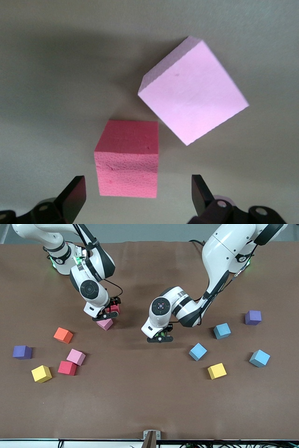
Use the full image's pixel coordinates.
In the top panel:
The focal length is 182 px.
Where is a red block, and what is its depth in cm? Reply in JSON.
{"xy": [127, 159], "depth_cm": 16.4}
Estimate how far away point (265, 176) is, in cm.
24.1
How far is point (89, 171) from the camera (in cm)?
24.8
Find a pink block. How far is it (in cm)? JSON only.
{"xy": [194, 96], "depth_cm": 13.5}
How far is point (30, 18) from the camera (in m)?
0.17
